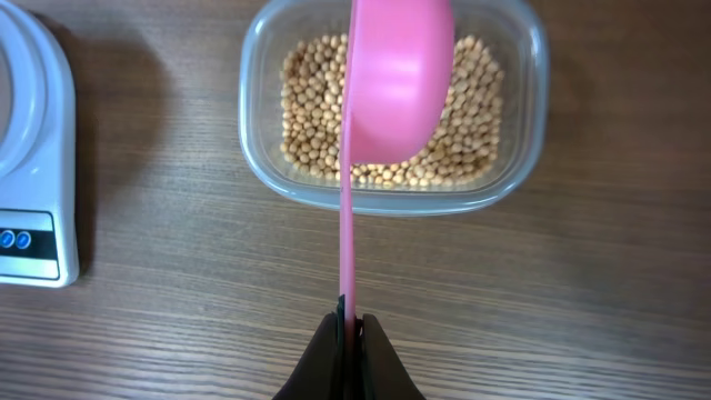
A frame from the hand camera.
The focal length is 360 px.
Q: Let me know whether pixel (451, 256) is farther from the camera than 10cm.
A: Yes
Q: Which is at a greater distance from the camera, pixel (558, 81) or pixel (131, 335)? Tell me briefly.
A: Between pixel (558, 81) and pixel (131, 335), the object deeper in the scene is pixel (131, 335).
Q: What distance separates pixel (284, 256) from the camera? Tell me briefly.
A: Pixel (284, 256) lies at roughly 27.3cm from the camera.
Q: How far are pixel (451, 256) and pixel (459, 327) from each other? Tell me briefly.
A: As the crow flies, pixel (451, 256) to pixel (459, 327) is 5.2cm.
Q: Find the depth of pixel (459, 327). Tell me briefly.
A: From the viewpoint of this photo, pixel (459, 327) is 26.1cm away.
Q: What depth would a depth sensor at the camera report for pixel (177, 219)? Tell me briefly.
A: Pixel (177, 219) has a depth from the camera of 28.1cm.
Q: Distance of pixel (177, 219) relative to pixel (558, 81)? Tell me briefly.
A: The vector from pixel (558, 81) to pixel (177, 219) has a length of 29.8cm.
